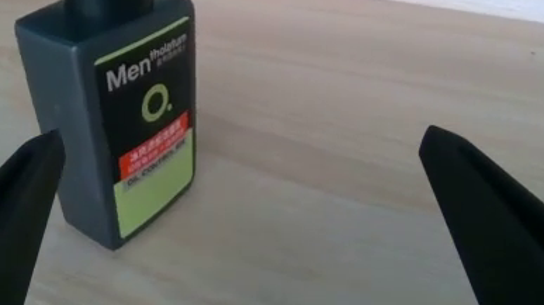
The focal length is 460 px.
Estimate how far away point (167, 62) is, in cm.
17.0
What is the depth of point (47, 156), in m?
0.105
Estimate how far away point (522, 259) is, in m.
0.079
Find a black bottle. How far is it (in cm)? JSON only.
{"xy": [106, 42], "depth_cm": 14.4}
